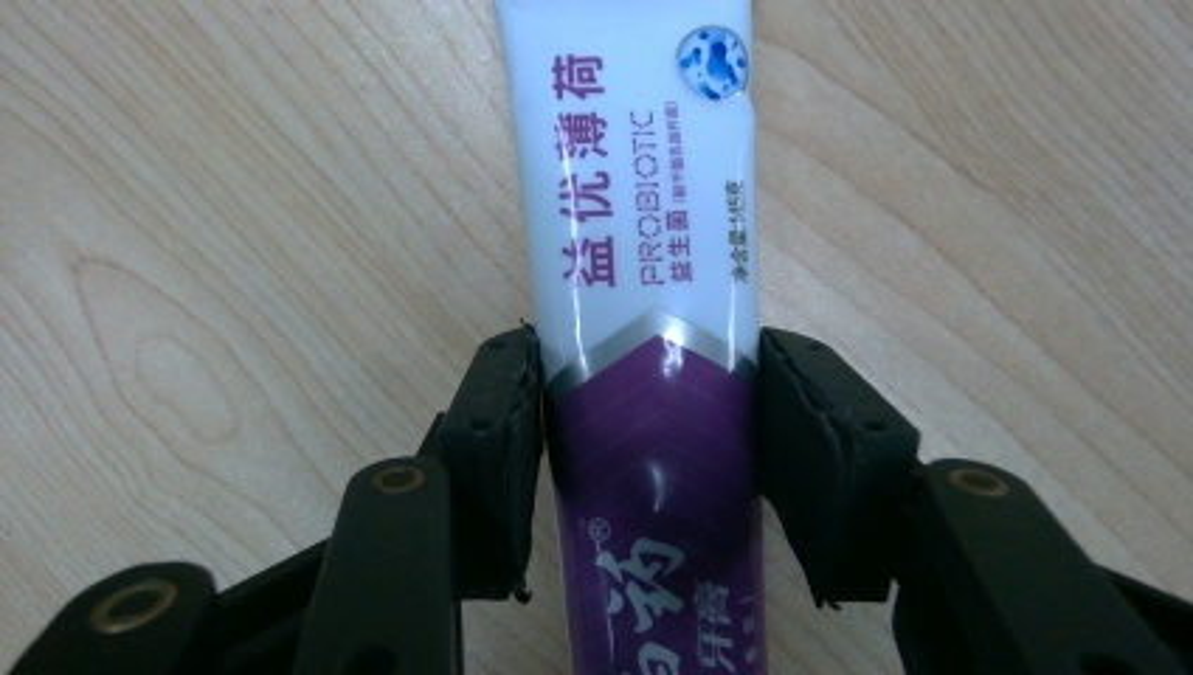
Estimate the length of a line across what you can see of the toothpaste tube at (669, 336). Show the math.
Real span ≈ 2.9 cm
Edges: (542, 339), (756, 334)
Span in pixels = sqrt((756 - 542)^2 + (339 - 334)^2) = 214 px
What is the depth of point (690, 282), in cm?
9.5
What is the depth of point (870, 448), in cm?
6.6
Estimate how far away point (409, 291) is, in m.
0.113
